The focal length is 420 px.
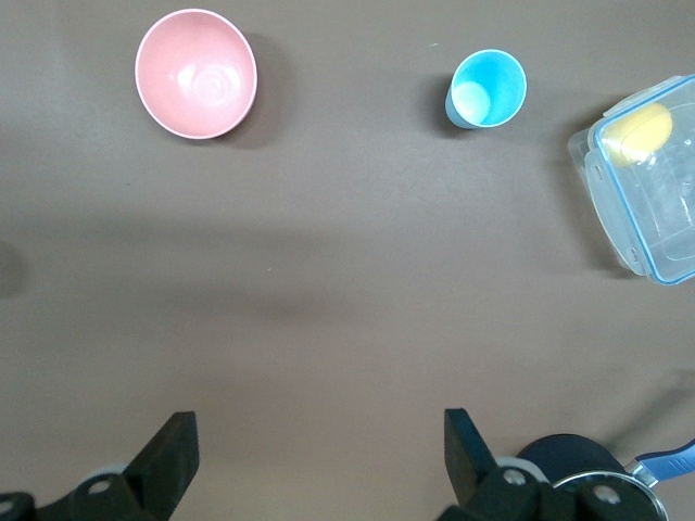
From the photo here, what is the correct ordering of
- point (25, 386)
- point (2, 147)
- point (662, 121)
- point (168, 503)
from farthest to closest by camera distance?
point (25, 386) → point (2, 147) → point (662, 121) → point (168, 503)

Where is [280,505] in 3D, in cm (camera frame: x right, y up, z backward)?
(-10.2, -35.7, -61.2)

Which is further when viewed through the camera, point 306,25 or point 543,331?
point 543,331

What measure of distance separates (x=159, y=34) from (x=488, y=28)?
383 mm

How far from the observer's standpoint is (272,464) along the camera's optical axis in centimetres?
60.2

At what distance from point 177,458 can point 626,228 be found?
1.662ft

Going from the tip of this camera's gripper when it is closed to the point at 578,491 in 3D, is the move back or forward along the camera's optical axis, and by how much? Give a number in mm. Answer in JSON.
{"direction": "back", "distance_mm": 61}

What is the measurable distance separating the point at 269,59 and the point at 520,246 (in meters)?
0.393

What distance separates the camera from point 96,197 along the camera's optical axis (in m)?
0.545

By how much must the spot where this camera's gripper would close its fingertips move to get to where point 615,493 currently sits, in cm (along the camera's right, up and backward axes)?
(7.0, 0.8, 7.0)

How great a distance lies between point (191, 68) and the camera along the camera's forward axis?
0.505 meters

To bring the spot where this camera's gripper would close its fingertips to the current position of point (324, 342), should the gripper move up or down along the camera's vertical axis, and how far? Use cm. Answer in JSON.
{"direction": "down", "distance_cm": 4.9}

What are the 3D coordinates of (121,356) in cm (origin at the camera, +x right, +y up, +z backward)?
(-31.9, -13.2, -58.1)

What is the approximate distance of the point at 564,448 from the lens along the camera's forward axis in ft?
1.808

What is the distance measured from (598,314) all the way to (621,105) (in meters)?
0.262

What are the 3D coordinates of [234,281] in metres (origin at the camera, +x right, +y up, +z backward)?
(-0.154, -0.026, -0.558)

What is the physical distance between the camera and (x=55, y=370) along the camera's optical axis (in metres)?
0.587

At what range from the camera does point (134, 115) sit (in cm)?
52.6

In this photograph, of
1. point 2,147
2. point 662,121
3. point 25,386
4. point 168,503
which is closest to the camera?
point 168,503

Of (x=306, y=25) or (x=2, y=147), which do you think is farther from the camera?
(x=2, y=147)

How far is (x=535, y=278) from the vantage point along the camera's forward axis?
54.7 cm

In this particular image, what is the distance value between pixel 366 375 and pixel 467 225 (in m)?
0.242

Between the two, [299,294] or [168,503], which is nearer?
[168,503]

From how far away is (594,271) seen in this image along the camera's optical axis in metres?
0.543

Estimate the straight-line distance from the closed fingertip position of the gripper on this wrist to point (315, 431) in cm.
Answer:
46.5

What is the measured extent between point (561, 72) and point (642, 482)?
51.2 cm

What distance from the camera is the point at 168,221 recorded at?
547mm
